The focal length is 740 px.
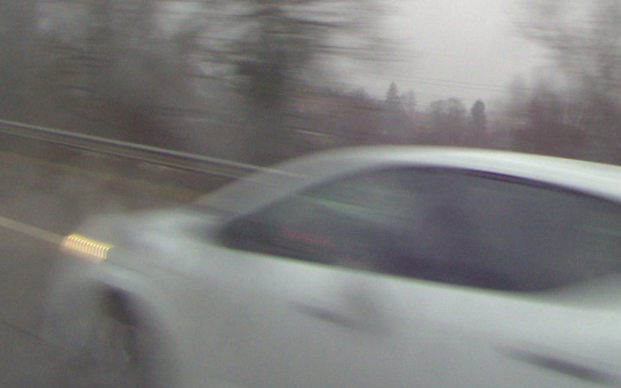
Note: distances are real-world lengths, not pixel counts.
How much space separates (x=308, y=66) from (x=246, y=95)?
190 cm

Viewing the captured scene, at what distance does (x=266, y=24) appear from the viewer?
64.1 ft

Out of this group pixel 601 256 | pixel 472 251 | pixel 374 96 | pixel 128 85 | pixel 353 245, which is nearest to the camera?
pixel 601 256

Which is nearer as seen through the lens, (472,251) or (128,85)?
(472,251)

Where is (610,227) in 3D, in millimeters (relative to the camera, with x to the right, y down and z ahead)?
(963, 110, 2256)

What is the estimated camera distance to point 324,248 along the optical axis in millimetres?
3373

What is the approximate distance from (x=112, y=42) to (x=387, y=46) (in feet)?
28.4

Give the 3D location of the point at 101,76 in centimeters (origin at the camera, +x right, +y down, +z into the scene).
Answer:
(-618, -348, 2371)

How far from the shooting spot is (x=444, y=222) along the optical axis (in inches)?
106

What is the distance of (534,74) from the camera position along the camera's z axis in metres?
36.2

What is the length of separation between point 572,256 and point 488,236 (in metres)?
0.38

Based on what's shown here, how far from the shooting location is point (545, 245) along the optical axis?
244 centimetres

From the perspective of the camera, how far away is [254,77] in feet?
64.6

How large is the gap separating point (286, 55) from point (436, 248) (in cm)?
1745

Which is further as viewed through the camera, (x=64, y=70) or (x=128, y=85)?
(x=64, y=70)

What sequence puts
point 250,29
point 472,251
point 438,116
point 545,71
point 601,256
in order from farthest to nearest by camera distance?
point 438,116 > point 545,71 > point 250,29 > point 472,251 > point 601,256

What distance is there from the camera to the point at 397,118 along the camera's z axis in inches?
751

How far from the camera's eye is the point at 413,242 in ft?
9.06

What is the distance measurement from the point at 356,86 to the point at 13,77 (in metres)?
15.6

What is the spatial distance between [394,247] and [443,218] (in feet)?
0.70

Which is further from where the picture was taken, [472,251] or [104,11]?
[104,11]

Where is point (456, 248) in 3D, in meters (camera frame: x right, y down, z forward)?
(0.51, 0.18, 2.51)

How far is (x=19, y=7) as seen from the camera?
2270 centimetres
